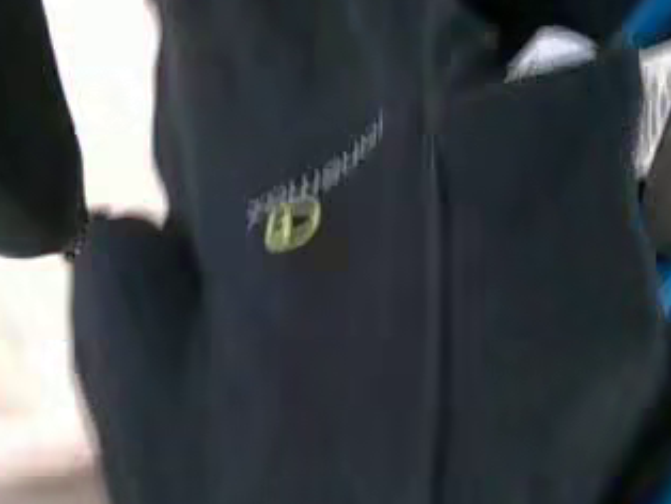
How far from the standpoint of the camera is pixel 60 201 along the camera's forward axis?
0.302ft

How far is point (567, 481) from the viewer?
142mm

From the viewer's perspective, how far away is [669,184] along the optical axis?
0.324 ft

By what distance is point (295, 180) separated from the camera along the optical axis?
12.74 inches
